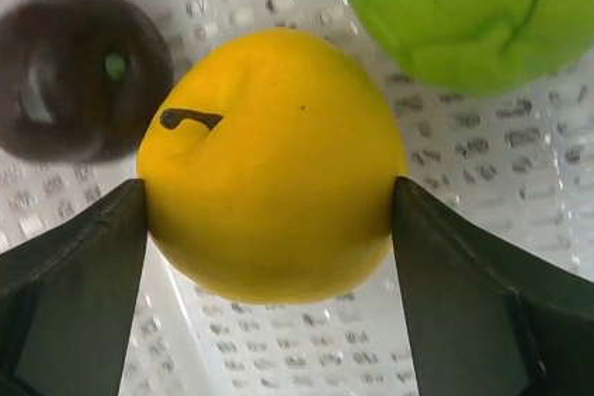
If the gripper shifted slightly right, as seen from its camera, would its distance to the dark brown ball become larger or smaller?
Larger.
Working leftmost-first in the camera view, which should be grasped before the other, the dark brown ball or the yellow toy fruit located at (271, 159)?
The dark brown ball.
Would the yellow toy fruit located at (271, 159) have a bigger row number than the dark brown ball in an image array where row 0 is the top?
Yes.
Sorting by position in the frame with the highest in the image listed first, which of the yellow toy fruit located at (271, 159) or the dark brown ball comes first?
The dark brown ball.
